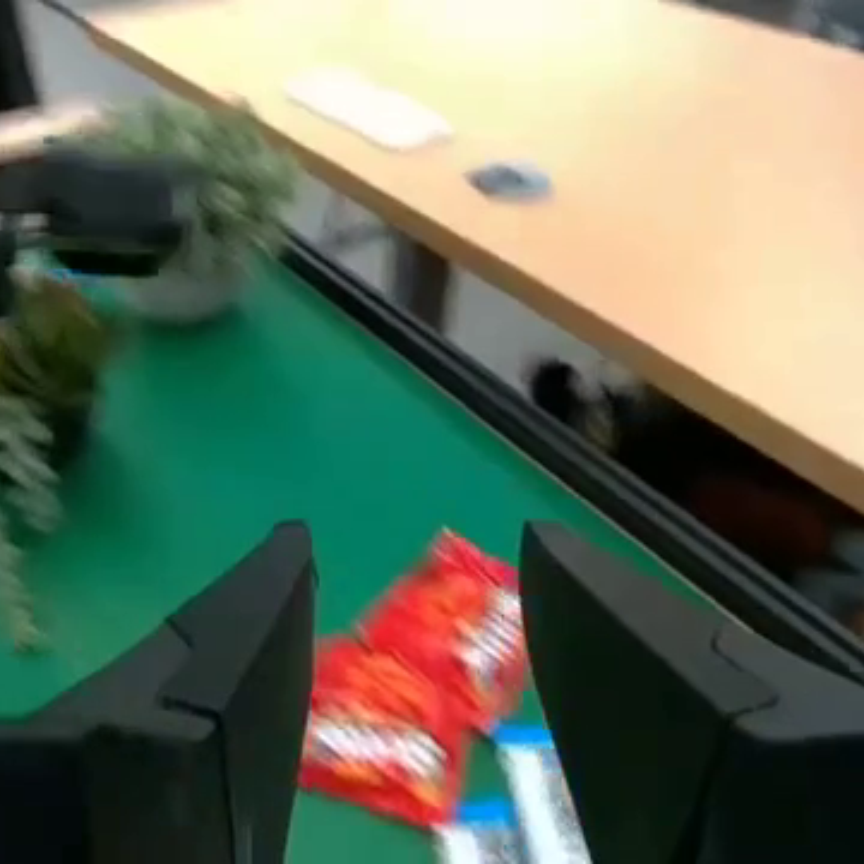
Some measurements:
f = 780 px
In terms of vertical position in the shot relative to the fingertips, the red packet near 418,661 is further down.
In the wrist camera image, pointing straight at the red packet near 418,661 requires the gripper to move down.
